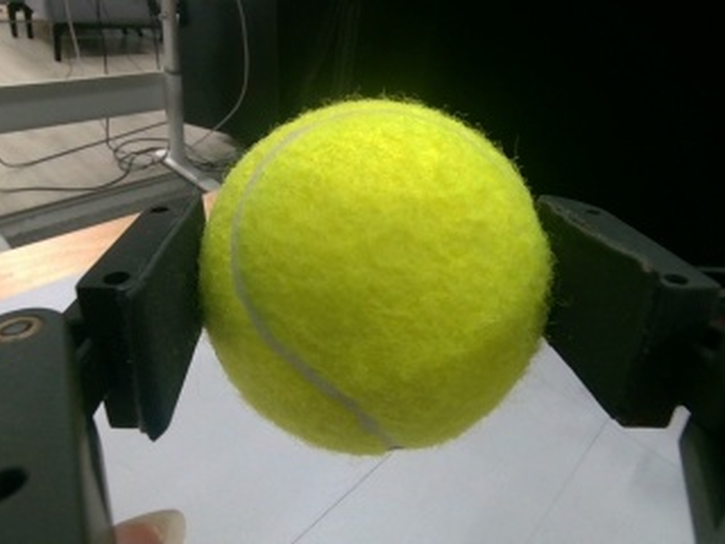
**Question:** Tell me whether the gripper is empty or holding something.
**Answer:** The gripper is holding something between its two jaws.

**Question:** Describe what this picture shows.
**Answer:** A bright yellow-green tennis ball is held between two black gripper jaws above a pale surface, with a fingertip at the bottom edge and cables on the floor in the background.

**Question:** Pixel (x=109, y=91) and the ball located at (x=374, y=273): which one is nearer to the camera?
**Answer:** ball located at (x=374, y=273)

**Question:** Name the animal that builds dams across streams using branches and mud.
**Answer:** Beavers build dams across streams using branches and mud.

**Question:** What distance is pixel (x=50, y=41) from the camera at in meters? Round it. Digits only.
**Answer:** 3.4

**Question:** Work out how far pixel (x=3, y=66) is from the camera's viewpoint. Answer in meters. Round it. Digits only.
**Answer:** 2.8

